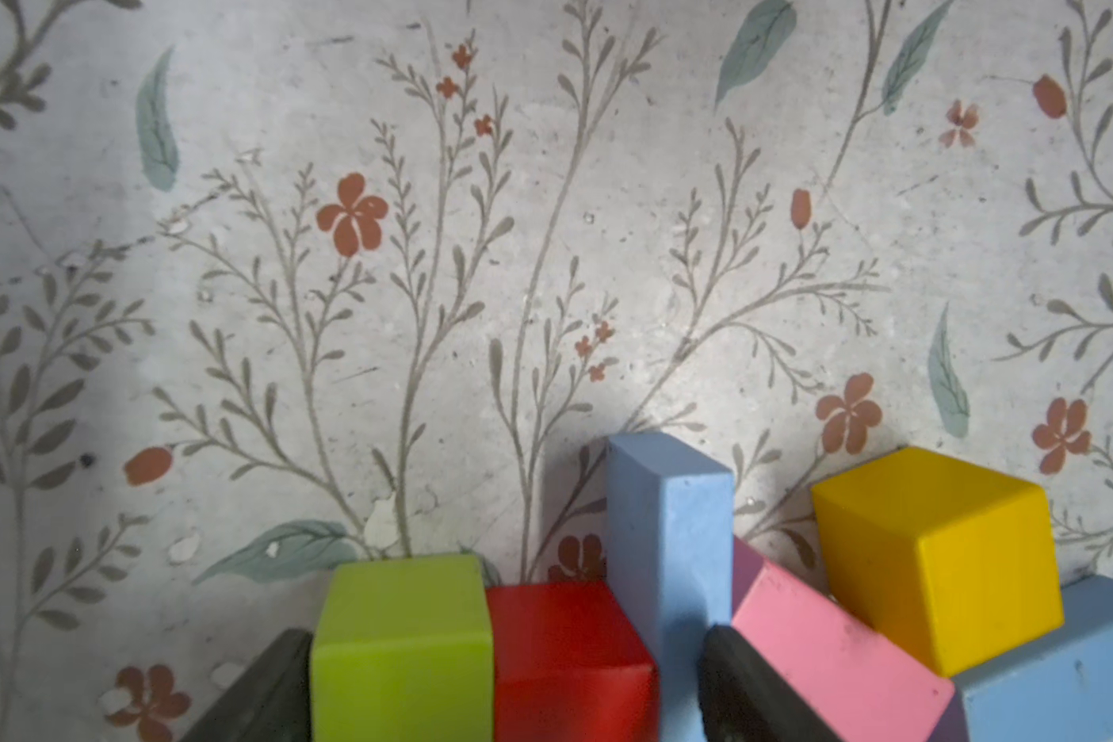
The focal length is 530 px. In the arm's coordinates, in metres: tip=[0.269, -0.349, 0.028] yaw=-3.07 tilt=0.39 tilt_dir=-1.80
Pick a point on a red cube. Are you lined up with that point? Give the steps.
Red cube: pixel (568, 689)
Going straight down, the gripper lands at: (521, 655)
Offset right in the image ≈ 0.007 m
Offset up in the image ≈ -0.001 m
Image right, in the arm's axes = (cos(yaw), sin(yaw)) = (cos(-3.07), sin(-3.07)) = (-0.997, -0.072)
Image up, in the arm's axes = (-sin(yaw), cos(yaw)) = (0.072, -0.997)
Move = offset right · image right + offset up · image up = 0.007 · (-0.997, -0.072) + (-0.001) · (0.072, -0.997) = (-0.007, 0.000) m
Target = tip + move = (0.269, -0.349) + (-0.007, 0.000) = (0.262, -0.349) m
Length of the move = √((-0.007)² + 0.000²) = 0.007 m
Lined up (within 0.02 m)? 0.007 < 0.02, so yes
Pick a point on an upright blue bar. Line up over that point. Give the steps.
Upright blue bar: pixel (670, 525)
Going straight down, the gripper lands at: (521, 655)
Offset right in the image ≈ 0.026 m
Offset up in the image ≈ 0.023 m
Image right, in the arm's axes = (cos(yaw), sin(yaw)) = (cos(-3.07), sin(-3.07)) = (-0.997, -0.072)
Image up, in the arm's axes = (-sin(yaw), cos(yaw)) = (0.072, -0.997)
Move = offset right · image right + offset up · image up = 0.026 · (-0.997, -0.072) + 0.023 · (0.072, -0.997) = (-0.024, -0.025) m
Target = tip + move = (0.269, -0.349) + (-0.024, -0.025) = (0.245, -0.374) m
Length of the move = √((-0.024)² + (-0.025)²) = 0.035 m
Lined up before the move (within 0.02 m)? 0.035 ≥ 0.02, so no
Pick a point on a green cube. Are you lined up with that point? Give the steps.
Green cube: pixel (402, 681)
Going straight down, the gripper lands at: (521, 655)
Offset right in the image ≈ -0.020 m
Offset up in the image ≈ 0.004 m
Image right, in the arm's axes = (cos(yaw), sin(yaw)) = (cos(-3.07), sin(-3.07)) = (-0.997, -0.072)
Image up, in the arm's axes = (-sin(yaw), cos(yaw)) = (0.072, -0.997)
Move = offset right · image right + offset up · image up = -0.020 · (-0.997, -0.072) + 0.004 · (0.072, -0.997) = (0.020, -0.003) m
Target = tip + move = (0.269, -0.349) + (0.020, -0.003) = (0.289, -0.352) m
Length of the move = √(0.020² + (-0.003)²) = 0.02022 m
Lined up (within 0.02 m)? 0.02022 ≥ 0.02, so no
